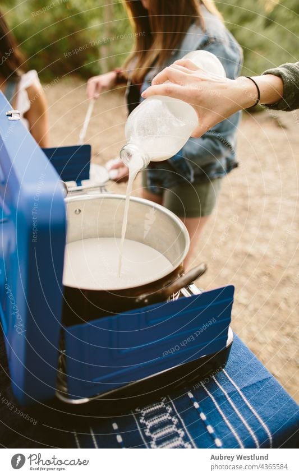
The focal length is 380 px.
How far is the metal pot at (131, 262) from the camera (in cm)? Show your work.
Edge pixels: (63, 267), (207, 268)
True size ~ 24.6 cm
Size in the image = sqrt((207 - 63)**2 + (268 - 267)**2) = 144 px
Distance = focal length * true size / size in the image = 380 * 24.6 / 144 = 64.9 cm
